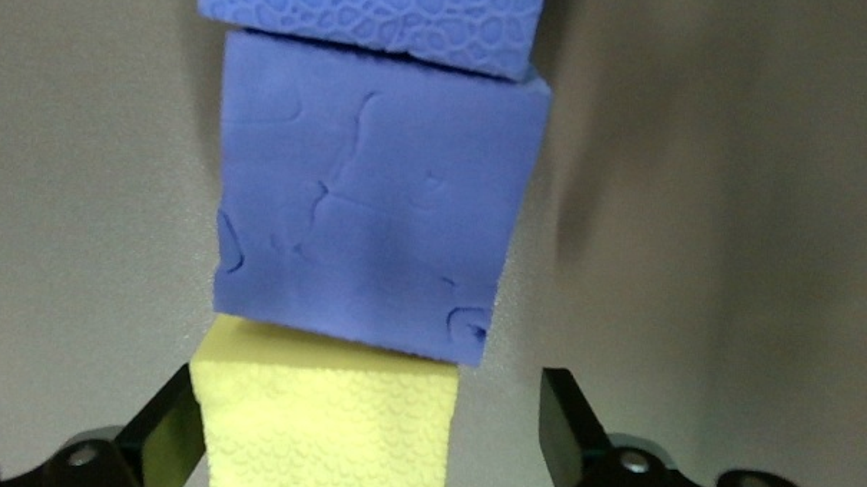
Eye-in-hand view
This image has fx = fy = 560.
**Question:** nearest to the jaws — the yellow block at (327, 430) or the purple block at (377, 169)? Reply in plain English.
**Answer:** closer: the yellow block

